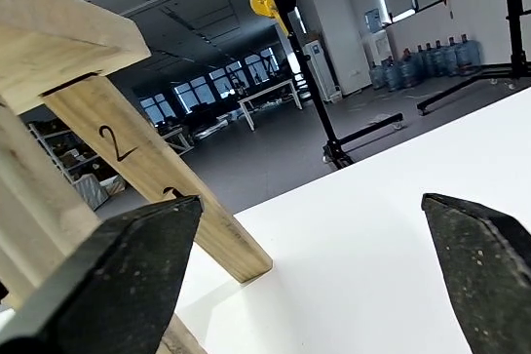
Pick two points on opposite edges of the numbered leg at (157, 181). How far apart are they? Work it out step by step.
True span ~ 4.2 cm
Opposite edges: (143, 196), (180, 159)
Span in the image = sqrt((180 - 143)**2 + (196 - 159)**2) = 52 px
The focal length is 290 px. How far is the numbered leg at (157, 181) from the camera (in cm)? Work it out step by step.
Depth = focal length * true span / span in the image = 290 * 4.2 / 52 = 23.4 cm
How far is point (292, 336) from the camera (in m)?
0.211
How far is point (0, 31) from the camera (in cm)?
9.4
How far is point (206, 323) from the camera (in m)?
0.261
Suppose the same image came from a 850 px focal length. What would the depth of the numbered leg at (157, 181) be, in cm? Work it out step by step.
Depth = focal length * true span / span in the image = 850 * 4.2 / 52 = 68.7 cm
